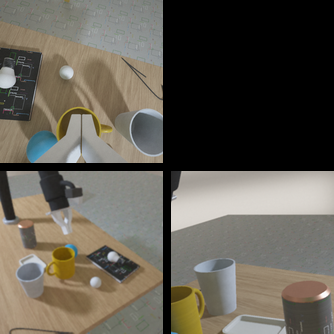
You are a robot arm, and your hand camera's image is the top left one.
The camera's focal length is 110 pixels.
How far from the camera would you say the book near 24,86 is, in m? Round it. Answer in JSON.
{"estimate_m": 0.29}
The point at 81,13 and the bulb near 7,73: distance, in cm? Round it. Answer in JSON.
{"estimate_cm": 134}
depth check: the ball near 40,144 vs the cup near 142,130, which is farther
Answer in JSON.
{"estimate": "cup"}
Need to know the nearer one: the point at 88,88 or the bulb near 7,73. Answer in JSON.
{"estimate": "bulb near 7,73"}
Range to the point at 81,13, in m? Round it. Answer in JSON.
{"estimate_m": 1.30}
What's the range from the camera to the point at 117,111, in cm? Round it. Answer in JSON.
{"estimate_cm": 31}
